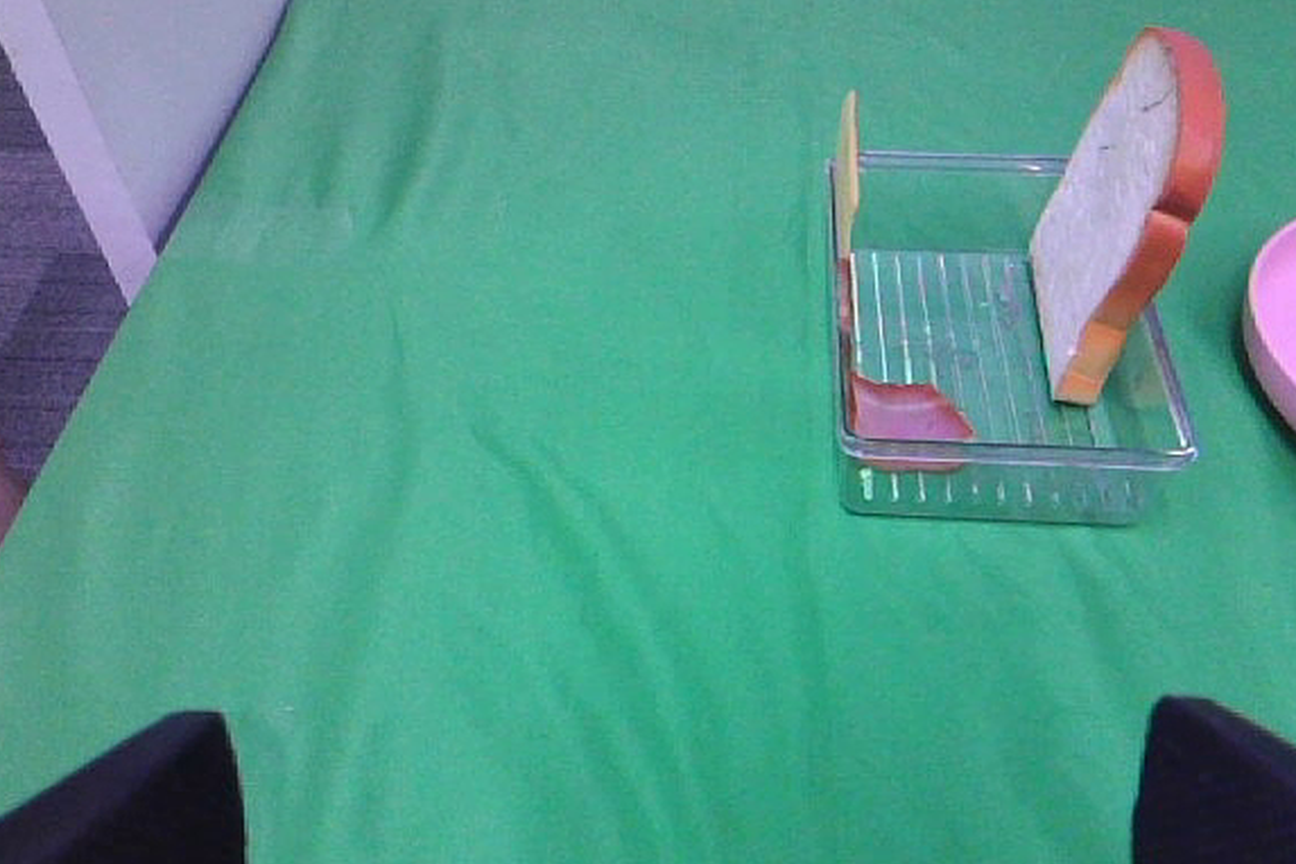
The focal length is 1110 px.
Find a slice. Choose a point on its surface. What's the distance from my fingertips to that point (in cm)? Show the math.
Where the fingertips would meet: pixel (687, 781), depth ≈ 12.1 cm
Slice: pixel (1107, 245), depth ≈ 46.0 cm
Ahead = object depth - fingertip depth = 46.0 - 12.1 = 33.9 cm
Right of the fingertips ≈ 17.2 cm
Down from the fingertips ≈ -13.1 cm
Distance = √(ahead² + right² + down²) = √(33.9² + 17.2² + (-13.1)²) = 40.2 cm
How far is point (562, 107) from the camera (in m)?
0.650
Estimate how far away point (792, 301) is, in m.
0.544
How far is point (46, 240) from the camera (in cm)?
155.5
